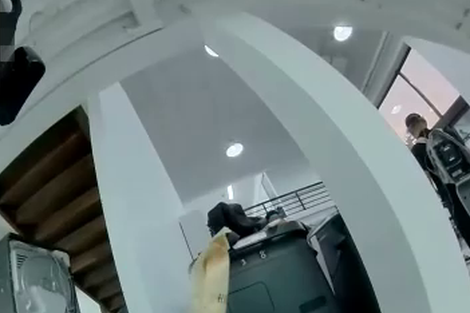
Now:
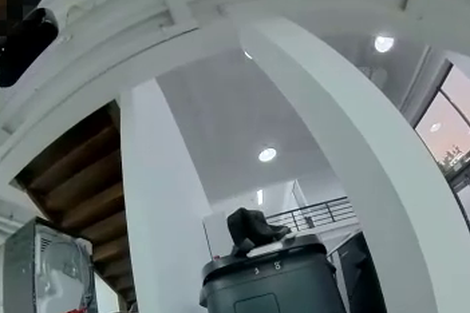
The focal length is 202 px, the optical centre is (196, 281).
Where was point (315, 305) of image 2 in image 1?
[304, 288]
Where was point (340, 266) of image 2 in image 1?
[320, 249]
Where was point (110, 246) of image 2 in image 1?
[87, 256]
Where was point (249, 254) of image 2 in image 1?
[235, 246]
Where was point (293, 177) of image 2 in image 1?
[261, 169]
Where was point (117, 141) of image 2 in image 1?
[86, 146]
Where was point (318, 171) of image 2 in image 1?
[284, 162]
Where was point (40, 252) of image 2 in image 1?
[17, 269]
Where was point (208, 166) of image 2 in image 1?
[177, 166]
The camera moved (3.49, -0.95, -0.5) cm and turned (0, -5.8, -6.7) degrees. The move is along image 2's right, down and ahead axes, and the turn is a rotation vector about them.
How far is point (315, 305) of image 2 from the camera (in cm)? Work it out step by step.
Match in image 1: (304, 288)
Lens distortion: too large to triangulate
Depth ≈ 67.5 cm
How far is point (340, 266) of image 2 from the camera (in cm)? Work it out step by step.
Match in image 1: (320, 249)
Lens distortion: too large to triangulate
Depth ≈ 99.0 cm
